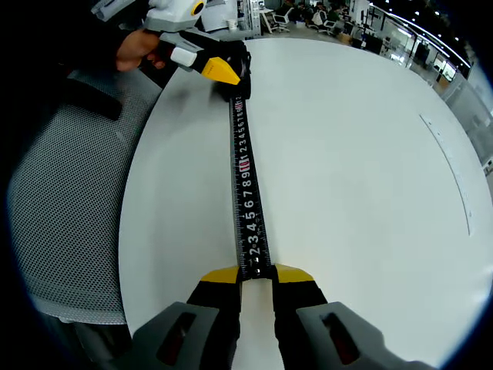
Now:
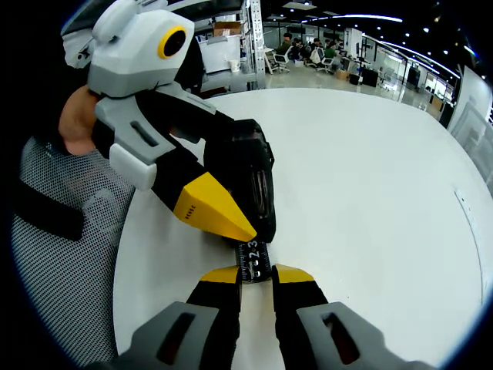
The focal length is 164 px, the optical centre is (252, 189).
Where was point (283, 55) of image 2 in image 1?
[283, 16]
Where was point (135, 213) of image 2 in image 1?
[160, 107]
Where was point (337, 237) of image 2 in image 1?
[293, 99]
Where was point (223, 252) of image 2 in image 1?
[221, 106]
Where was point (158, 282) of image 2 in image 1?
[176, 129]
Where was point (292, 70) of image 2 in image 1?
[292, 30]
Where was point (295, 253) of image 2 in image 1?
[264, 103]
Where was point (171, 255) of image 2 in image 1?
[187, 114]
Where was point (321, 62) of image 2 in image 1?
[323, 24]
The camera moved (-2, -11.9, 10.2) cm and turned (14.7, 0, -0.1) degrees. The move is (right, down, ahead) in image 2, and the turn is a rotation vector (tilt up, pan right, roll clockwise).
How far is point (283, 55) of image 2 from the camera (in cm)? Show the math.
Match in image 1: (283, 16)
Lens distortion: too large to triangulate
Estimated depth ≈ 290.3 cm
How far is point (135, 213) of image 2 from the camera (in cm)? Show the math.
Match in image 1: (160, 107)
Lens distortion: too large to triangulate
Estimated depth ≈ 17.2 cm
